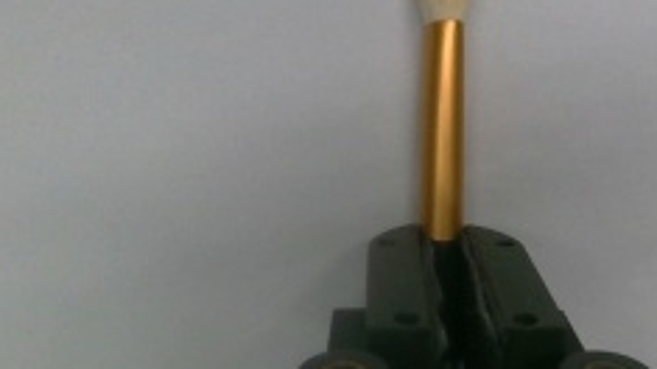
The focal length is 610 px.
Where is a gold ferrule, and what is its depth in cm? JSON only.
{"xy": [443, 32], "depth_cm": 10.0}
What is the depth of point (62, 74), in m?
0.100
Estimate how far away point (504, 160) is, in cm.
10.6
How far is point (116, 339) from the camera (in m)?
0.106
